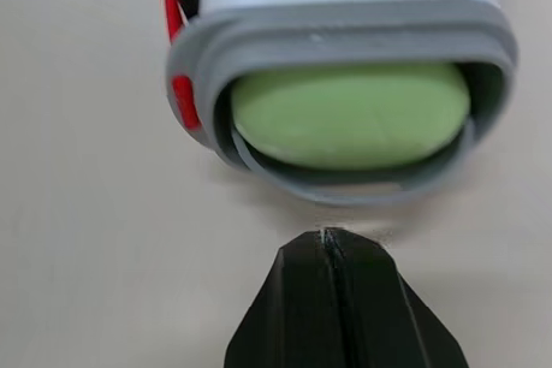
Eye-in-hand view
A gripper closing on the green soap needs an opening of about 0.8 inches.
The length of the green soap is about 1.9 inches.
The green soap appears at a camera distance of 3.7 inches.
